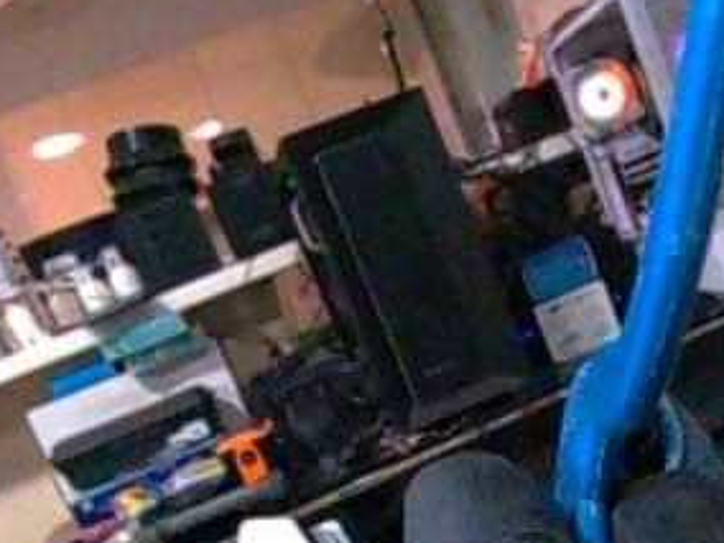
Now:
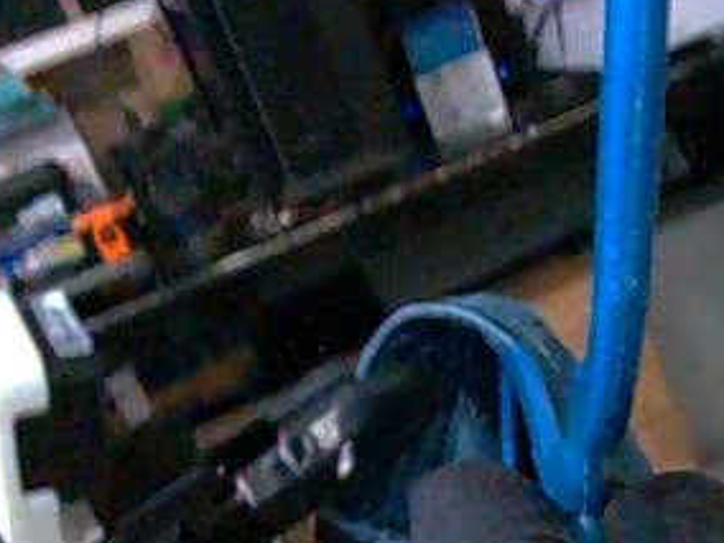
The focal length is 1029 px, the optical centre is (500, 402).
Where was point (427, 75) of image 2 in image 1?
[545, 305]
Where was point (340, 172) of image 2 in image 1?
[464, 396]
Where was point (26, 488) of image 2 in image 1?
moved
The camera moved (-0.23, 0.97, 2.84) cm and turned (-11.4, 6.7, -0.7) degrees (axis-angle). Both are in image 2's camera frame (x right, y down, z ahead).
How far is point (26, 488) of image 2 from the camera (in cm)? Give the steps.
In image 1: it moved, so can't triangulate
Estimated depth ≈ 26.5 cm
